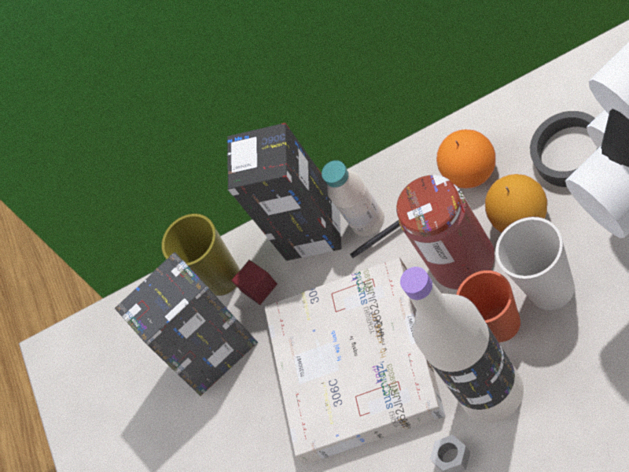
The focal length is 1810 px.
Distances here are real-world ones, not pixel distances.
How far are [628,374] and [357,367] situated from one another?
0.320m

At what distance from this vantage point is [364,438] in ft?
6.950

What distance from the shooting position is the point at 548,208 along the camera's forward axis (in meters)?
2.192

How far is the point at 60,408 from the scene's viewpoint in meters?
2.309

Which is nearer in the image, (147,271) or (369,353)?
(369,353)

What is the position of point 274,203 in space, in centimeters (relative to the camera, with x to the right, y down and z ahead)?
(-4.9, -3.9, 216.5)

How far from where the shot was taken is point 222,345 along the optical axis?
220.6cm

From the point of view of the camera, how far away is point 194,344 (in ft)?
7.117

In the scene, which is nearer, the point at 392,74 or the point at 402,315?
the point at 402,315

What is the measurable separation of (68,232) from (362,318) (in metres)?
0.761

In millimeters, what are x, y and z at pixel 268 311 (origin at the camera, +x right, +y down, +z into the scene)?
(-57, 94, 2228)

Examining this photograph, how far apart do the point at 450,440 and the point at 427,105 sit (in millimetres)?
887

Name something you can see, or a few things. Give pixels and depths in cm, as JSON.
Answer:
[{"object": "nut", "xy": [446, 446], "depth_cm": 208.0}, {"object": "box", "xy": [283, 192], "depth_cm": 214.4}]

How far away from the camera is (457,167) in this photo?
2.194 metres

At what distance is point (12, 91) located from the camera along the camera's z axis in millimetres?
2502

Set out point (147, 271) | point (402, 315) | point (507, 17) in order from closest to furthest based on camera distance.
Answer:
point (402, 315), point (507, 17), point (147, 271)

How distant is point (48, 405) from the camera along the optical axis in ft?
7.604

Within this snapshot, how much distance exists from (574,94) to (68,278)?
1.461 metres
